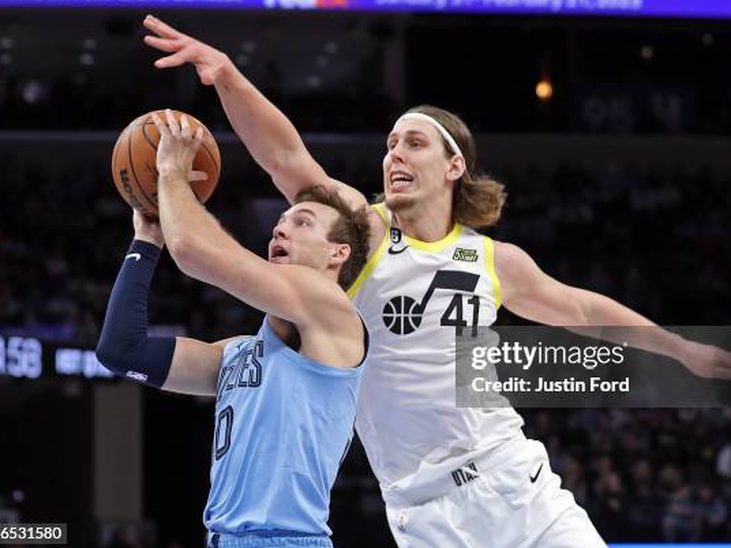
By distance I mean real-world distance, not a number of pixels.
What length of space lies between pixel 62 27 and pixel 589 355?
67.6ft

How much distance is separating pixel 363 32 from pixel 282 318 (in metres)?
20.6

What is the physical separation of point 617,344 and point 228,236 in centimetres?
205

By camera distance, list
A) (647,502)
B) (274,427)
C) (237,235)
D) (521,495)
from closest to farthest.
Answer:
1. (274,427)
2. (521,495)
3. (647,502)
4. (237,235)

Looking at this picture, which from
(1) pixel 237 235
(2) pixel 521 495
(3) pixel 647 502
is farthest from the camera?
(1) pixel 237 235

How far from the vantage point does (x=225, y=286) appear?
13.9 ft

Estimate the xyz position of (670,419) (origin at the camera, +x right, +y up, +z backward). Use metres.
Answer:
(3.65, -1.74, -15.83)

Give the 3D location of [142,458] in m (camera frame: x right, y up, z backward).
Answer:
(-3.04, -2.52, -18.11)

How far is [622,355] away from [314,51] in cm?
2132

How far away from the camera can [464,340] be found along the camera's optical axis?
5.31 meters

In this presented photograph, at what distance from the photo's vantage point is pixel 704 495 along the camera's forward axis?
14.1 meters

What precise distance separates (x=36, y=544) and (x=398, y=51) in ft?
49.9

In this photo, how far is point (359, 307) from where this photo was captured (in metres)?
5.25

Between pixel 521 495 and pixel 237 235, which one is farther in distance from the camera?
pixel 237 235

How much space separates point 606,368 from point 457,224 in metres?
0.92

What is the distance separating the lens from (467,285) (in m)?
5.34

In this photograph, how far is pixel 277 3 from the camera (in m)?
14.7

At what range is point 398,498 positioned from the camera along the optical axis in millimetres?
5296

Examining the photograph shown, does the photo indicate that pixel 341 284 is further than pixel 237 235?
No

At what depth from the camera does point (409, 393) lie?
518 cm

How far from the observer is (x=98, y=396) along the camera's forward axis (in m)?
18.7

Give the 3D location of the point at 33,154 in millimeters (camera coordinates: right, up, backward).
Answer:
(-5560, 1998, -22252)
